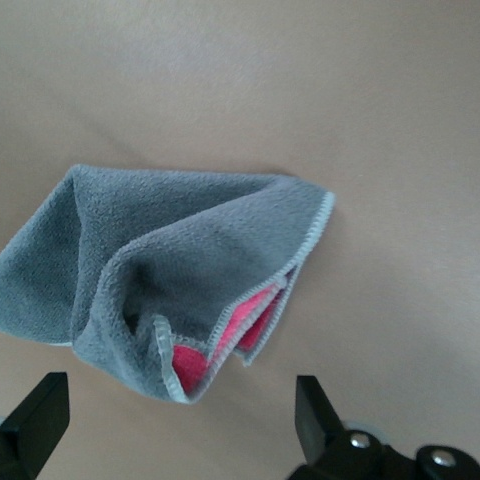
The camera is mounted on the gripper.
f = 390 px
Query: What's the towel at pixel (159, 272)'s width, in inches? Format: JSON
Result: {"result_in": 5.7}
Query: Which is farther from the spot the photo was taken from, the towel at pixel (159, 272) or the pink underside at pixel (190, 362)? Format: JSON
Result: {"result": "pink underside"}
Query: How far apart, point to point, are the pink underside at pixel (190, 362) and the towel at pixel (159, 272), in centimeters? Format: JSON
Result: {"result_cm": 5.8}
